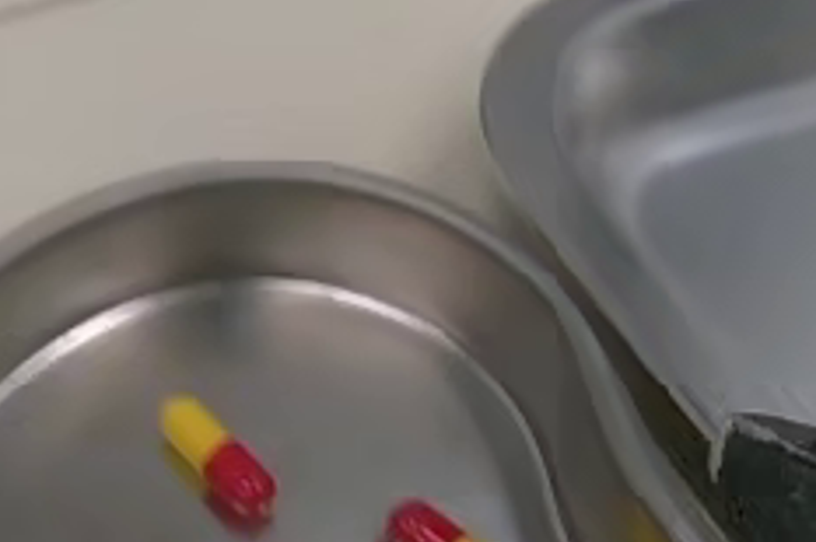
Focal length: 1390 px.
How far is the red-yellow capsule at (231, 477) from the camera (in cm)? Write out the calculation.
Physical size ≈ 2.2 cm
Edges: (162, 408), (269, 515)
Apparent size = √((269 - 162)² + (515 - 408)²) = 151 px
Depth = focal length × physical size / apparent size = 1390 × 2.2 / 151 = 20.3 cm
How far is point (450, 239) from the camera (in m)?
0.207
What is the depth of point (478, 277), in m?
0.206
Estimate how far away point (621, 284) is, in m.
0.196
